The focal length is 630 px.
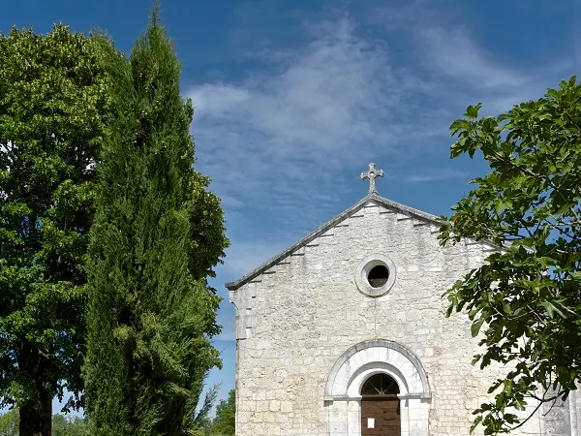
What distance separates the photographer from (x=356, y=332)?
13.0 m

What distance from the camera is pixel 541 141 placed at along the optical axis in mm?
5614

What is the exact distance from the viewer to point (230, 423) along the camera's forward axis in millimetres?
22220

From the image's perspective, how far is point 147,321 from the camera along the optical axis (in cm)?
880

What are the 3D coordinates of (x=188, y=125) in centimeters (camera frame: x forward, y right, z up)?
(1037, -166, 151)

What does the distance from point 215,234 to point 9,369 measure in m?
6.33

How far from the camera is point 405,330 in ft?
41.5

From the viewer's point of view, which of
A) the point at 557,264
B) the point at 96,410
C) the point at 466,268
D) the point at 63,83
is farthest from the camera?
the point at 63,83

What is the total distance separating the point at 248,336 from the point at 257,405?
57.4 inches

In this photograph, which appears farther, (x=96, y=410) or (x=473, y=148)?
(x=96, y=410)

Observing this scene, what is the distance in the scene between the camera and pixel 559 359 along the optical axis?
539cm

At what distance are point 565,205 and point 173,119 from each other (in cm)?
664

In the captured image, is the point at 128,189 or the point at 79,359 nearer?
the point at 128,189

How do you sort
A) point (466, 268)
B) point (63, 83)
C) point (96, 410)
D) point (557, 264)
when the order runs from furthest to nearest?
point (63, 83) → point (466, 268) → point (96, 410) → point (557, 264)

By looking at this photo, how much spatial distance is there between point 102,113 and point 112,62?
5391 millimetres

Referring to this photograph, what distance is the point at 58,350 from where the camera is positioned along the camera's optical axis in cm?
1403

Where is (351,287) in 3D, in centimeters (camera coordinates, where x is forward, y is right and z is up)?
(1327, 130, -146)

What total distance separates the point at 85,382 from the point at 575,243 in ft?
21.7

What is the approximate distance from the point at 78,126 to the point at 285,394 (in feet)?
24.7

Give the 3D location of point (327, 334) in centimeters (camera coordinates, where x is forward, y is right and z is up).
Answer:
(1318, 78, -244)

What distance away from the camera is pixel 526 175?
5582 mm

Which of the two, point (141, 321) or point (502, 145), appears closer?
point (502, 145)

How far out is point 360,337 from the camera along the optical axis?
1292 centimetres
